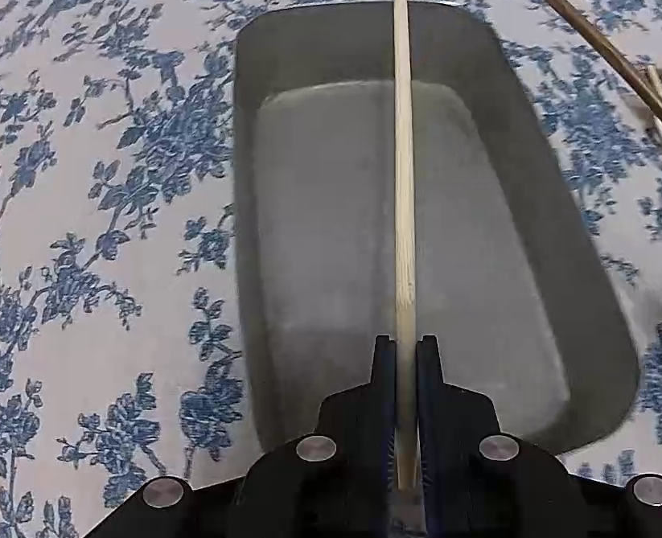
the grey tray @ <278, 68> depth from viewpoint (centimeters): 23.9
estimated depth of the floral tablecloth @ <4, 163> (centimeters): 24.0
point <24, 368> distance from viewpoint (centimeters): 19.0
